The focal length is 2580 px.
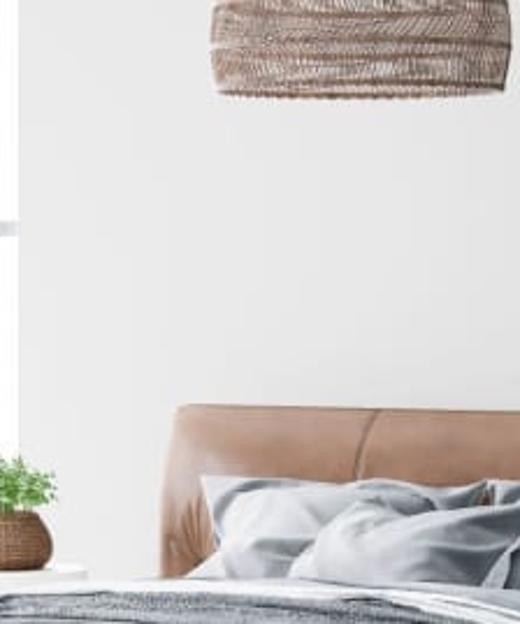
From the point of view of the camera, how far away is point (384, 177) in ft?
22.4

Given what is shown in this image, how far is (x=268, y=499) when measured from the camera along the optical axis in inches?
251

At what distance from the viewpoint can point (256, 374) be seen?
275 inches

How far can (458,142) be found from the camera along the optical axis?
6.76m

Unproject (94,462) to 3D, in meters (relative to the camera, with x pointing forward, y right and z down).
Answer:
(7.18, -0.46, 0.42)

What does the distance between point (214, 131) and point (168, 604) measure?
1966 mm

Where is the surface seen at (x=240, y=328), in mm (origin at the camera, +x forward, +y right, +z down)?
(7007, -54, 44)

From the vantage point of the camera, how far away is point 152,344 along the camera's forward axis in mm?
7111

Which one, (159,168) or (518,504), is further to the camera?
(159,168)

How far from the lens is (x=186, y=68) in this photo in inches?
278

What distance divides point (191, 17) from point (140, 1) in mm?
165

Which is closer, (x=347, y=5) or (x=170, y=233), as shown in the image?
(x=347, y=5)

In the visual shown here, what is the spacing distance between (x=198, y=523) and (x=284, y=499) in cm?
56

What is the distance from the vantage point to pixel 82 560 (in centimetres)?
719

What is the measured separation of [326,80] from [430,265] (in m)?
1.48

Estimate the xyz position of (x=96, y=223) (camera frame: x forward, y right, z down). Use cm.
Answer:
(717, -46, -25)

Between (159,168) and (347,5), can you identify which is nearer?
(347,5)

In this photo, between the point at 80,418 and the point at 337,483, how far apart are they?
904 millimetres

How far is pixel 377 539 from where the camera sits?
5.80 m

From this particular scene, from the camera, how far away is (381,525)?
5886 millimetres

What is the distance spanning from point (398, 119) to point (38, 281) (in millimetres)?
1152
